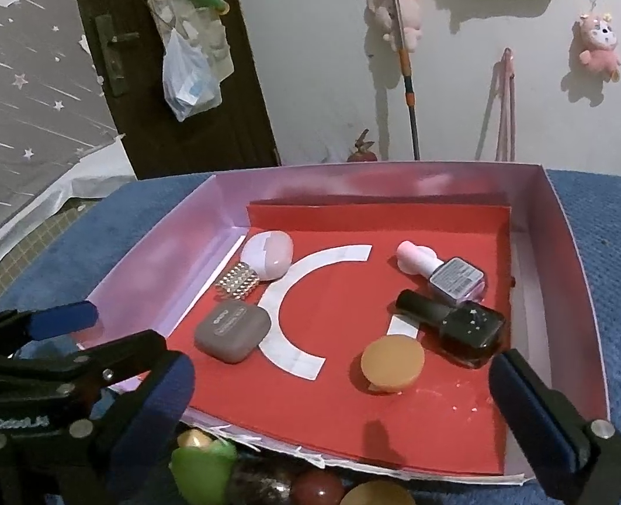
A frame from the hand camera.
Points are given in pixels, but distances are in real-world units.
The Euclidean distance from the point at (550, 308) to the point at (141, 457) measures 23.4 cm.
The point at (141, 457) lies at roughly 7.0 cm from the camera.
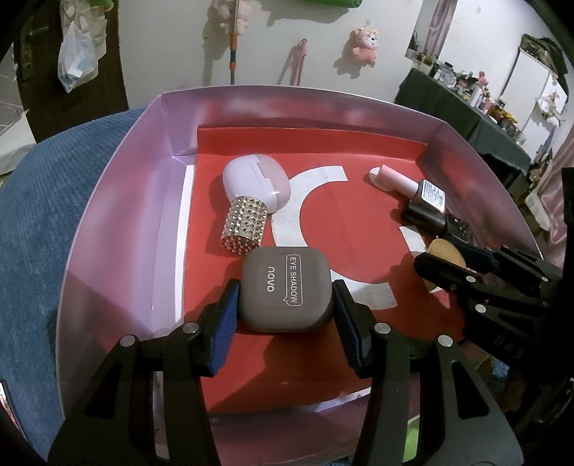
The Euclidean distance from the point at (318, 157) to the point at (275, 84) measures 121.8 cm.
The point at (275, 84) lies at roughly 112.4 cm from the camera.
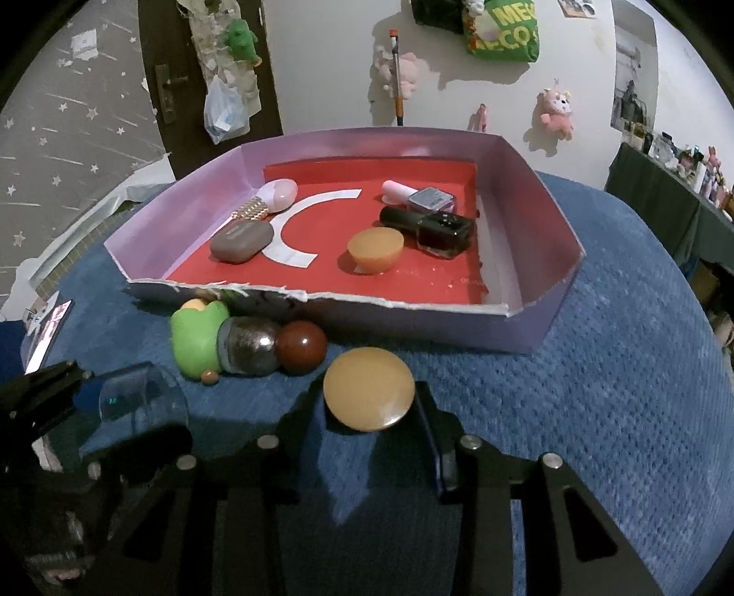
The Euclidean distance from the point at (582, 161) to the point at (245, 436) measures 165.4 cm.
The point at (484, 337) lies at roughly 12.8 cm from the camera.
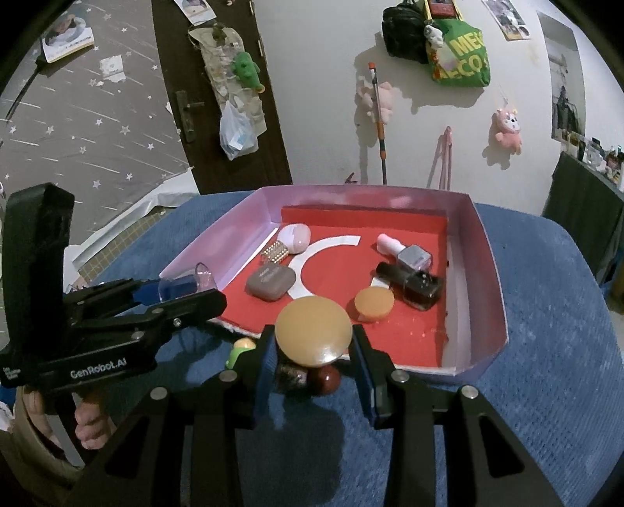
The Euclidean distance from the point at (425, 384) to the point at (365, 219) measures 28.4 cm.
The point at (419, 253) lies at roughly 24.9 cm from the camera.
